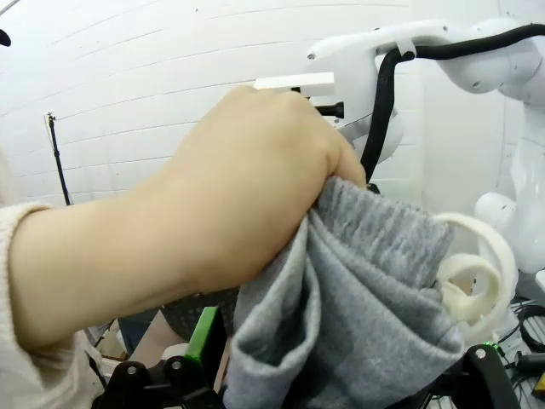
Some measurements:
> Is the gap between the camera and point (157, 32) smaller than 7 feet? Format: JSON
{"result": true}
> how far away is point (497, 154) from the camera in this shot
In feet, please. Round it. Format: JSON
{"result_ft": 5}
> Determine the distance from point (195, 66) to point (497, 154). In feet, please. Round it. Format: JSON
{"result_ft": 6}
> What's the extra depth of point (195, 66) beyond point (192, 318) in feet? Round it. Format: JSON
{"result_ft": 3}
